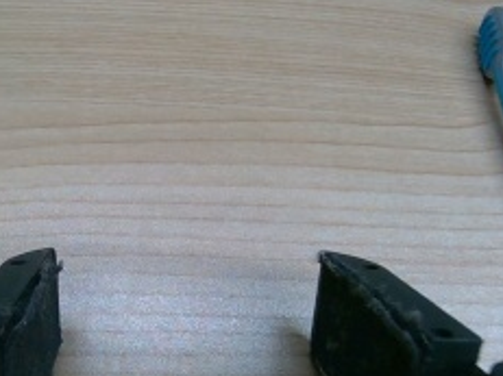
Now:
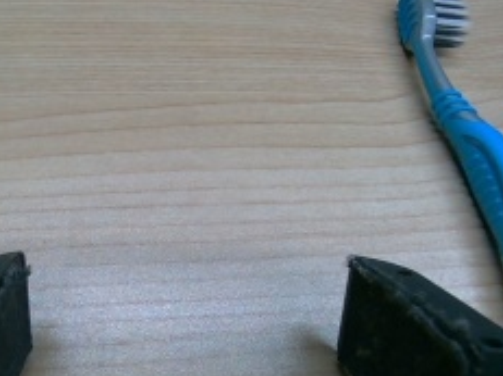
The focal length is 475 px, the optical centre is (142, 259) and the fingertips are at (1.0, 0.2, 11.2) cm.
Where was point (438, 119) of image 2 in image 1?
out of view
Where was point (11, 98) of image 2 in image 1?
[86, 104]
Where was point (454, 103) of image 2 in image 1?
out of view
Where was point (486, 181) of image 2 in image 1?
out of view
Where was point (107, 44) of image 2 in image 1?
[181, 56]
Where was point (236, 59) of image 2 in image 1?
[309, 77]
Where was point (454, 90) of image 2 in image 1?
out of view
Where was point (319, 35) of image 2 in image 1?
[394, 57]
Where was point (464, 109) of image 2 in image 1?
out of view
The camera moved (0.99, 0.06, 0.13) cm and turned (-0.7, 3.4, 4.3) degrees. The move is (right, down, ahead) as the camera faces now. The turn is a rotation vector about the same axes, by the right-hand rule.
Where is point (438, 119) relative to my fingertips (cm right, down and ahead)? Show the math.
Match in image 1: out of view, so can't triangulate
Depth ~ 13.6 cm
Right of the camera = (x - centre x) * depth / focal length = (438 - 142) * 13.6 / 475 = 8.5 cm
Down from the camera = (y - centre y) * depth / focal length = (119 - 259) * 13.6 / 475 = -4.0 cm
From the fingertips = (right, down, depth) - fingertips = (8.5, -4.0, 13.6) - (1.0, 0.2, 11.2) = (7.5, -4.2, 2.4) cm
Between the fingers? no
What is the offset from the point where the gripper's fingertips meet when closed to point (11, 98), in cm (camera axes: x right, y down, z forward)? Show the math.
Match in image 1: (86, 104)
Lens distortion: small
Corrected for the turn = (86, 104) rotated by (0.7, -3.4, -4.3) degrees = (45, 102)
Shift in x = 45 - 11 = 34 px
Pixels from centre = 45 - 142 = -97 px
Depth = (focal length * move right - pixels from centre * move ahead) / shift = (475 * 0.99 - (-97) * 0.13) / 34 = (470.25 - (-12.61)) / 34 = 482.86 / 34 = 14.2 cm
Right of the camera = (x - centre x) * depth / focal length = (11 - 142) * 14.2 / 475 = -3.9 cm
Down from the camera = (y - centre y) * depth / focal length = (98 - 259) * 14.2 / 475 = -4.8 cm
From the fingertips = (right, down, depth) - fingertips = (-3.9, -4.8, 14.2) - (1.0, 0.2, 11.2) = (-4.9, -5.0, 3.0) cm
Between the fingers? no
